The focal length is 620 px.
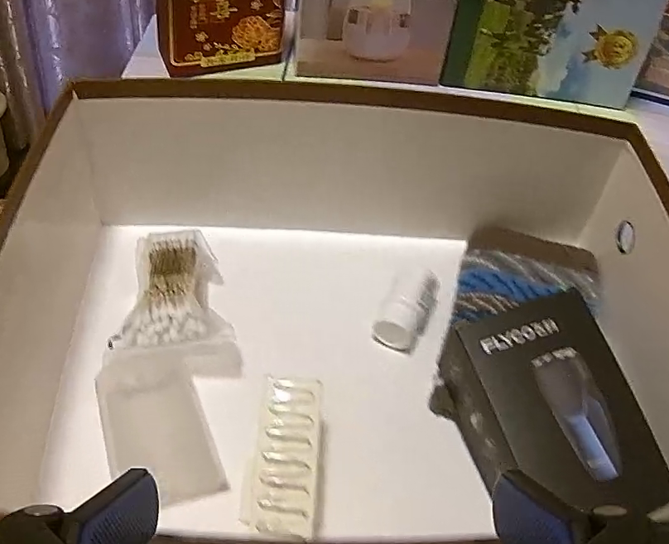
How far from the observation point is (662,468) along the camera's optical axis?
0.875ft

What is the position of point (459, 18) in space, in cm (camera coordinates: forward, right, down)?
(50.5, 10.9, -22.4)

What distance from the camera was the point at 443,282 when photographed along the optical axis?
15.67 inches

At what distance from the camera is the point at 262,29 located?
51.8cm

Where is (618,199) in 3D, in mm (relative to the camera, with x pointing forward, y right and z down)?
(370, 183, -50)

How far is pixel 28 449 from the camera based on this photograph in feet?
0.883

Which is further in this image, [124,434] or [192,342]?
[192,342]

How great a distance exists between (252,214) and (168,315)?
0.097 metres

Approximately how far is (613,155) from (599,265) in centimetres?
7.6

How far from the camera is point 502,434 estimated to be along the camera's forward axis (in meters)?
0.274

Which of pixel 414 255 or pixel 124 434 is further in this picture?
pixel 414 255

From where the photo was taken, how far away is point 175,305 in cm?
33.5

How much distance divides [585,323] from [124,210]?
289 mm

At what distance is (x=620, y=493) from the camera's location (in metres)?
0.259

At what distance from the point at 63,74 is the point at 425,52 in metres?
1.249

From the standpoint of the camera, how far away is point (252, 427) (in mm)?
320

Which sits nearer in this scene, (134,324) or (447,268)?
(134,324)

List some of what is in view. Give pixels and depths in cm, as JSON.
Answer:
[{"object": "blister strip", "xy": [285, 458], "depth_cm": 26.3}, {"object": "black FLYCO shaver box", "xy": [558, 392], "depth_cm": 28.5}, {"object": "white pouch", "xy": [161, 425], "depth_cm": 31.0}, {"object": "small white bottle", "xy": [406, 310], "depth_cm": 36.8}, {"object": "large open box", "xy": [666, 193], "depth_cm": 31.6}]
